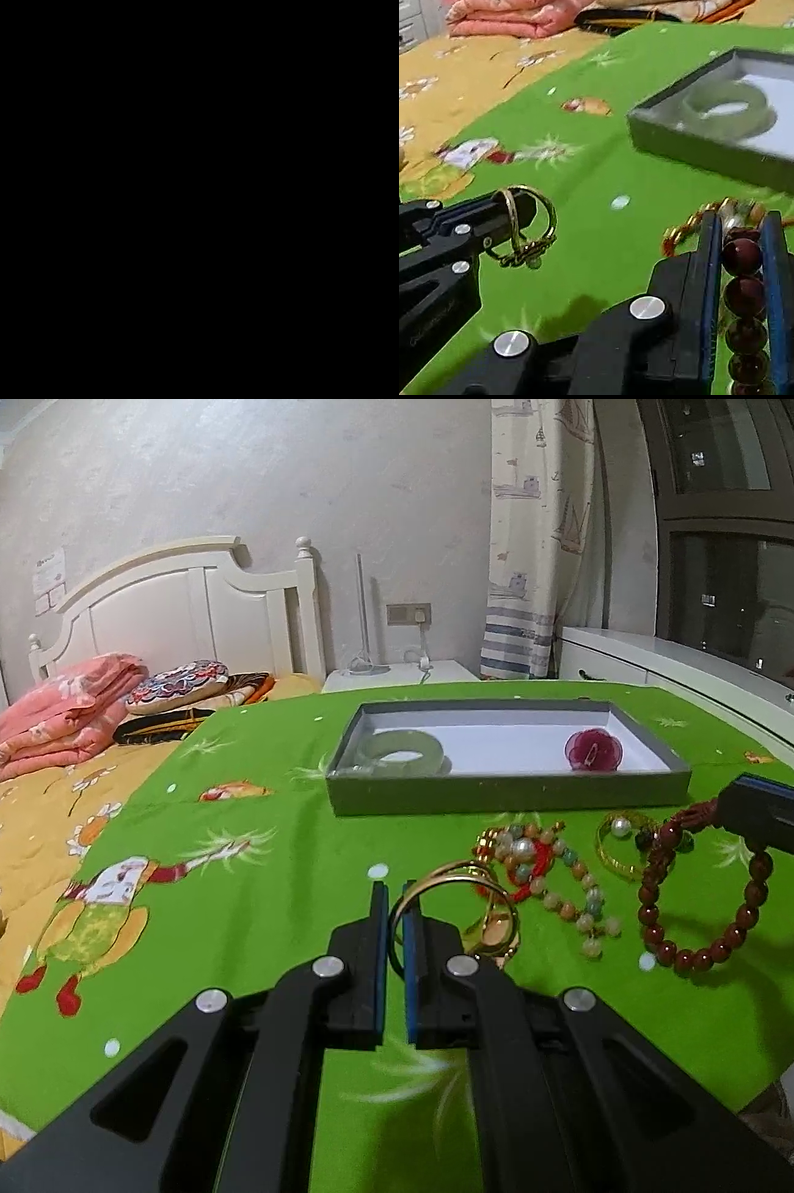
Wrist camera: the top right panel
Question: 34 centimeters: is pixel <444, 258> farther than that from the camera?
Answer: no

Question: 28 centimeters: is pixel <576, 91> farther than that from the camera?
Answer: yes

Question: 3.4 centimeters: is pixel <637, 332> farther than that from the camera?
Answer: yes

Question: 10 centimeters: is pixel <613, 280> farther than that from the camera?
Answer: yes

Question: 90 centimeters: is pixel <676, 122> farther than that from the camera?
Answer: no

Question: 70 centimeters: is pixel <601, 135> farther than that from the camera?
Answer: no

